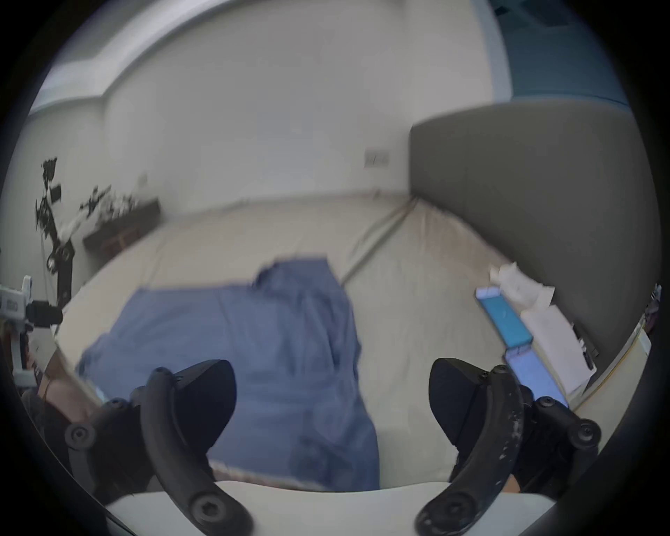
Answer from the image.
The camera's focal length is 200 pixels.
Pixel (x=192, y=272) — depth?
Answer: Approx. 0.543 m.
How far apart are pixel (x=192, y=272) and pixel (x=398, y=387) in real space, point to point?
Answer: Approx. 0.654 m.
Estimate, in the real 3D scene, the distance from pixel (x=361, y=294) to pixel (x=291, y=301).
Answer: Approx. 0.147 m.
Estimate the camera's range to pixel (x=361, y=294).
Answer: Approx. 0.415 m.
